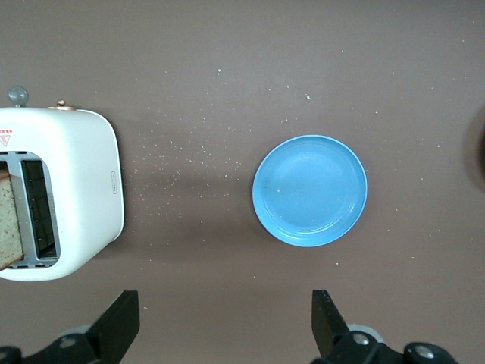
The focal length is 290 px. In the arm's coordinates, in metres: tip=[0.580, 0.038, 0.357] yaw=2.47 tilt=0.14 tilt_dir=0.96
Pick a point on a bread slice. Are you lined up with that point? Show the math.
Bread slice: at (10, 243)
Spot straight below the gripper: (237, 174)
Offset right in the picture ~ -0.272 m
Offset up in the picture ~ -0.044 m
Picture right, in the arm's axes = (cos(yaw), sin(yaw)) = (cos(2.47), sin(2.47)) = (-0.783, 0.622)
Picture up, in the arm's axes = (-sin(yaw), cos(yaw)) = (-0.622, -0.783)
Move = offset right * picture right + offset up * picture up = -0.272 * (-0.783, 0.622) + (-0.044) * (-0.622, -0.783) = (0.240, -0.135) m
Target = tip + move = (0.580, 0.038) + (0.240, -0.135) = (0.820, -0.097) m
Distance to move = sqrt(0.240**2 + (-0.135)**2) = 0.275 m
Lined up (within 0.02 m)? 0.275 >= 0.02, so no
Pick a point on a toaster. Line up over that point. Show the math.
Toaster: at (59, 155)
Spot straight below the gripper: (237, 174)
Offset right in the picture ~ -0.208 m
Offset up in the picture ~ 0.059 m
Picture right, in the arm's axes = (cos(yaw), sin(yaw)) = (cos(2.47), sin(2.47)) = (-0.783, 0.622)
Picture up, in the arm's axes = (-sin(yaw), cos(yaw)) = (-0.622, -0.783)
Move = offset right * picture right + offset up * picture up = -0.208 * (-0.783, 0.622) + 0.059 * (-0.622, -0.783) = (0.126, -0.176) m
Target = tip + move = (0.580, 0.038) + (0.126, -0.176) = (0.706, -0.138) m
Distance to move = sqrt(0.126**2 + (-0.176)**2) = 0.216 m
Lined up before moving (within 0.02 m)? 0.216 >= 0.02, so no
